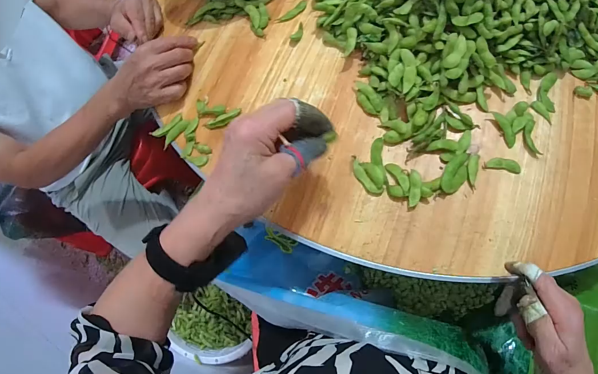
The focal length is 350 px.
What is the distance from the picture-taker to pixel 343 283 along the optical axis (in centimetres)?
49.8

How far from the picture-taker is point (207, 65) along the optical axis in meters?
0.46

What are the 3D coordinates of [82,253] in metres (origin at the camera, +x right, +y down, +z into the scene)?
(-0.993, 0.297, 1.354)

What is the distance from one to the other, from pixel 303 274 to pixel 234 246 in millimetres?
177

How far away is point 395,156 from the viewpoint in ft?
1.22

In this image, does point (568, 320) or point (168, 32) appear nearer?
point (568, 320)

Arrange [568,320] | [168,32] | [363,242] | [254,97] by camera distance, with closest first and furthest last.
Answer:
[568,320] < [363,242] < [254,97] < [168,32]

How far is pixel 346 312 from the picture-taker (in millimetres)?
366

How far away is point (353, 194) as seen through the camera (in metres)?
0.37

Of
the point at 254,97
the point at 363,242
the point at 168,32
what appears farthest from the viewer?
the point at 168,32

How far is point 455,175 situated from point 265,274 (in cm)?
30.1

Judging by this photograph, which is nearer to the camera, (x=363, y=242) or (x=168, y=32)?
(x=363, y=242)

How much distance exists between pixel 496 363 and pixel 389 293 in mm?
201

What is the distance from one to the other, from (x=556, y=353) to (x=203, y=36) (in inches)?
23.01

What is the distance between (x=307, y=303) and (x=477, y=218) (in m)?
0.21

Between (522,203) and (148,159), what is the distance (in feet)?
2.71

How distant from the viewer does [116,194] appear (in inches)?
27.37

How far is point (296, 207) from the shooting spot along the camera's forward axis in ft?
1.26

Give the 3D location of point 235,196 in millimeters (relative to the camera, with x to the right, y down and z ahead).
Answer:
(-49, 7, 270)

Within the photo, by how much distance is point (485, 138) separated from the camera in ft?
1.15

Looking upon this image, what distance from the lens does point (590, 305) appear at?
362mm

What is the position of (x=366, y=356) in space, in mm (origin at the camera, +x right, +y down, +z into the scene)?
(51, 137, 255)
